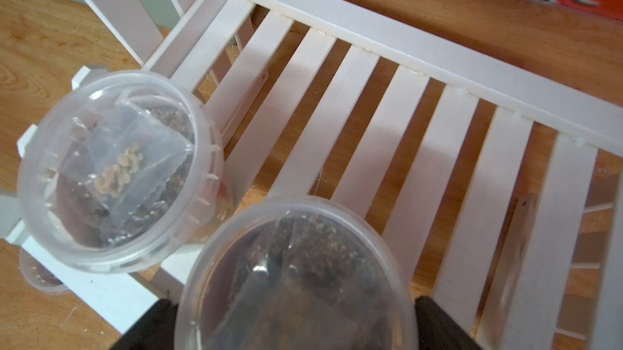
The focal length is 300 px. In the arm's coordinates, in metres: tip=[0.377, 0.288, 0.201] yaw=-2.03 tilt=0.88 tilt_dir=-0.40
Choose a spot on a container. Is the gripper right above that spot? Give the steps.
Container: pixel (297, 322)
Where the gripper would land: (294, 314)
Offset right in the picture ~ 0.002 m
Offset up in the picture ~ -0.001 m
Picture right, in the arm's axes = (cos(yaw), sin(yaw)) = (cos(-2.03), sin(-2.03)) = (-0.443, -0.896)
Picture up, in the arm's axes = (-sin(yaw), cos(yaw)) = (0.896, -0.443)
Move = offset right * picture right + offset up * picture up = 0.002 * (-0.443, -0.896) + (-0.001) * (0.896, -0.443) = (-0.002, -0.001) m
New position = tip + move = (0.377, 0.288) + (-0.002, -0.001) = (0.375, 0.287) m
Length of the move = sqrt((-0.002)**2 + (-0.001)**2) = 0.002 m
Lined up (within 0.02 m)? 0.002 < 0.02, so yes
